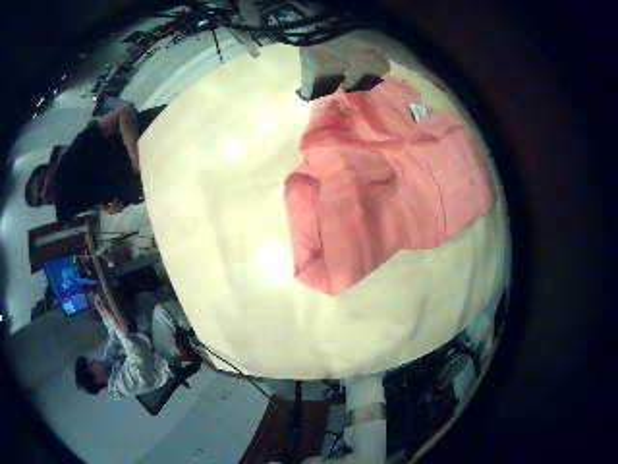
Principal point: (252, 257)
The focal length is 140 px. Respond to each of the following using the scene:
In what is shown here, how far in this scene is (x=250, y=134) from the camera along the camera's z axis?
0.185 metres

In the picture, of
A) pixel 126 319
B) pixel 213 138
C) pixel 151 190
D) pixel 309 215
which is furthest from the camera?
pixel 126 319

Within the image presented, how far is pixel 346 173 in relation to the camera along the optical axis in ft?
0.368

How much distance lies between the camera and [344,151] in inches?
4.40

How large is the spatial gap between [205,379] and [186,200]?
7.337 feet

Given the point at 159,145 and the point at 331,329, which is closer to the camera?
the point at 331,329

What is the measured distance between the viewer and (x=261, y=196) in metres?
0.207

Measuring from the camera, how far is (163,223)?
308mm

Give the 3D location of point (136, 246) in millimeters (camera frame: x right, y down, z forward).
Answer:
(-1641, -152, 1694)

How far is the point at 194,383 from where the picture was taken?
1446 mm

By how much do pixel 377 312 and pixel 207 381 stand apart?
2.203 m

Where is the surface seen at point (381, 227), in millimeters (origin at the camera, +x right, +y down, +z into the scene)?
(123, -29, 107)

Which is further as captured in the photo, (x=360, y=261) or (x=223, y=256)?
(x=223, y=256)

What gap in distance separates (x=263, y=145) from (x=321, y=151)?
0.098 m

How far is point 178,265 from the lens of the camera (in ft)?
1.056

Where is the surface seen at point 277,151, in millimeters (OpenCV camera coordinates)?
(36, -154, 180)

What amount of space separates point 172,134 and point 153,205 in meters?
0.181

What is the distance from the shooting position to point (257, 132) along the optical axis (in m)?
0.180

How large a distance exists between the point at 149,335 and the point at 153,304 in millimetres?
265

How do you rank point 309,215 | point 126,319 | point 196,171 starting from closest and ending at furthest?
point 309,215
point 196,171
point 126,319

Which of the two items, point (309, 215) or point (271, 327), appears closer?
point (309, 215)

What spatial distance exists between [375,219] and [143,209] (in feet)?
6.549

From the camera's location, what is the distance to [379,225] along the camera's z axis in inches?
4.20
